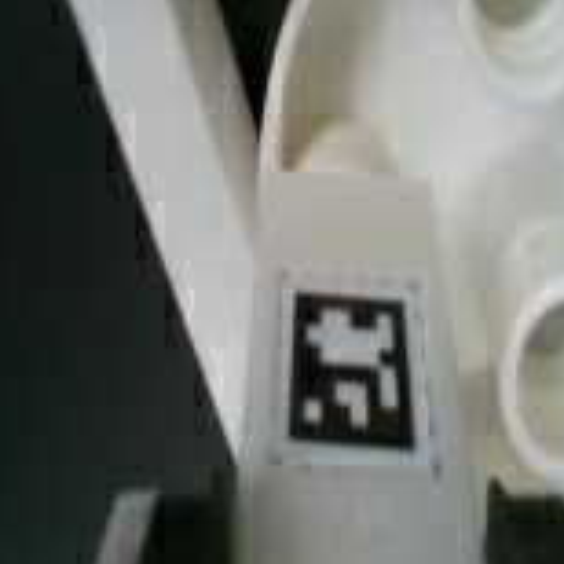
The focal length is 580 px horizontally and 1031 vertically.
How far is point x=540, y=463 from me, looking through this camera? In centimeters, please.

15.8 cm

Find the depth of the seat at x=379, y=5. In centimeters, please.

14.6 cm

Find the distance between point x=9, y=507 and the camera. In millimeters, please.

212 mm

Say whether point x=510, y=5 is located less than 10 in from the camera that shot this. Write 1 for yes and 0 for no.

1

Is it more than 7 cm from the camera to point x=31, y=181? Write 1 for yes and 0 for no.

1

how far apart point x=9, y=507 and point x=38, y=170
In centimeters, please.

7.6 cm

